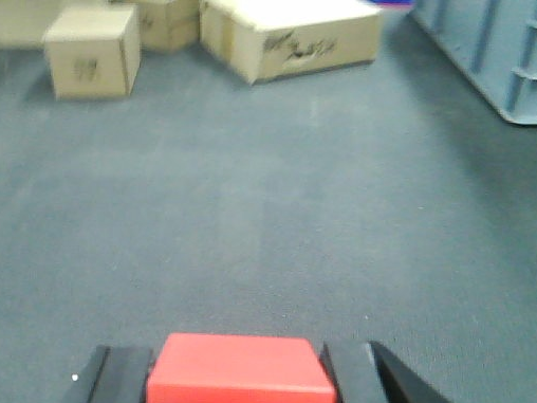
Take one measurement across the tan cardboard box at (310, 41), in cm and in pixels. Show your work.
Real size: about 31.7 cm
Endpoints: (202, 41), (377, 41)
Size in pixels = 377 - 202 = 175 px
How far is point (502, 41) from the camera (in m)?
0.744
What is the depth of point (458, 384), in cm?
39.7
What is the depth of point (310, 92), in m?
0.819
